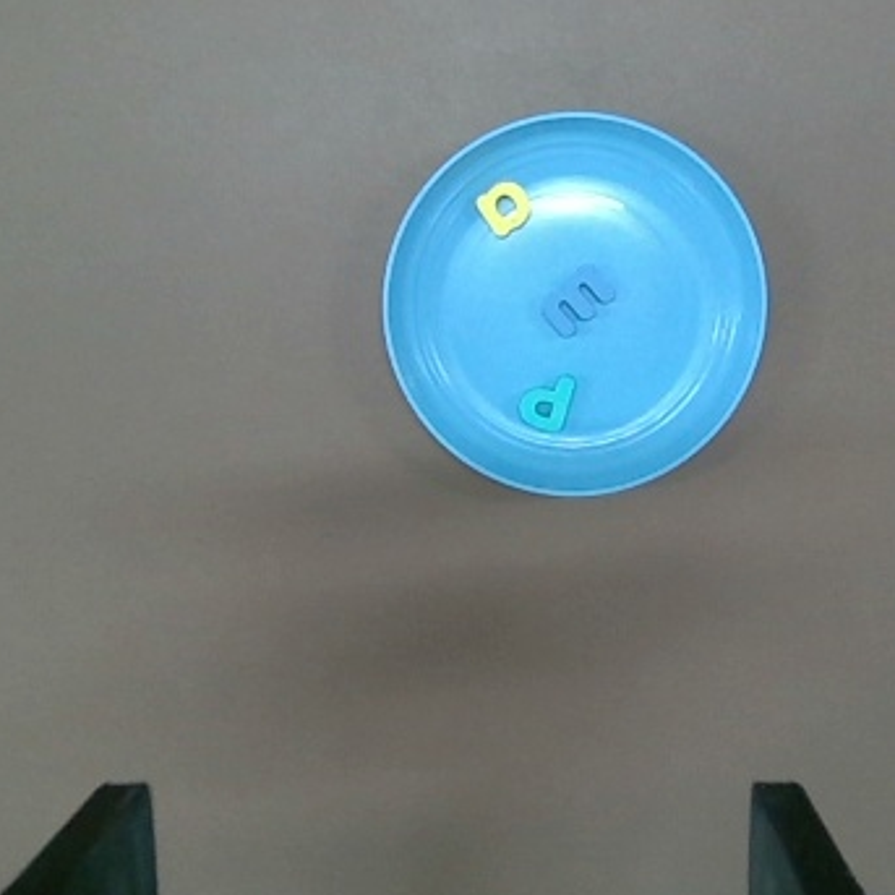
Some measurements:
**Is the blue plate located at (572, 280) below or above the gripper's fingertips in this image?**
above

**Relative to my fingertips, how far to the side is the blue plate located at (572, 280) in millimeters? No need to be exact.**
right: 38mm

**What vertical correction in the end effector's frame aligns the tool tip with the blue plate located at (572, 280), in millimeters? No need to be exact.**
up: 105mm

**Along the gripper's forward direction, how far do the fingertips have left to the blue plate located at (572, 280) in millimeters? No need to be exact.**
approx. 381mm

